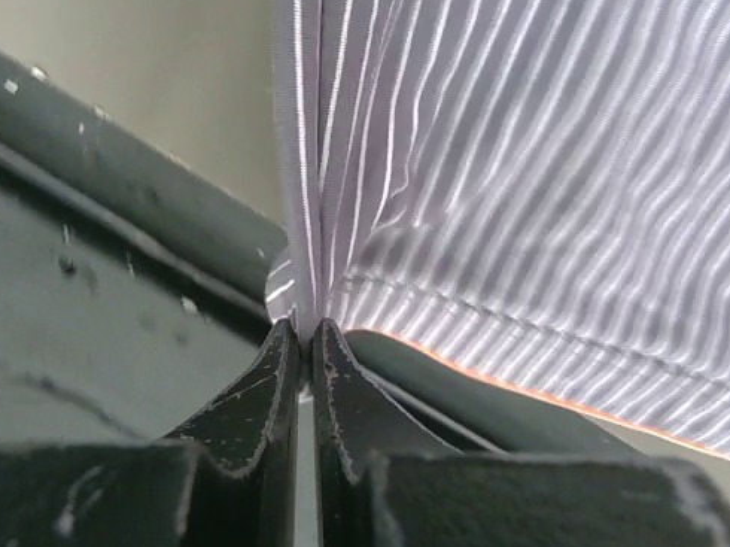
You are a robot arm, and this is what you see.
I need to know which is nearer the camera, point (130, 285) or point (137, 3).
point (137, 3)
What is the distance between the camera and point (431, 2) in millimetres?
about 134 mm
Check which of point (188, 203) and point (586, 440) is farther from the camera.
point (586, 440)
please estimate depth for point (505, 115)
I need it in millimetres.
about 147 mm
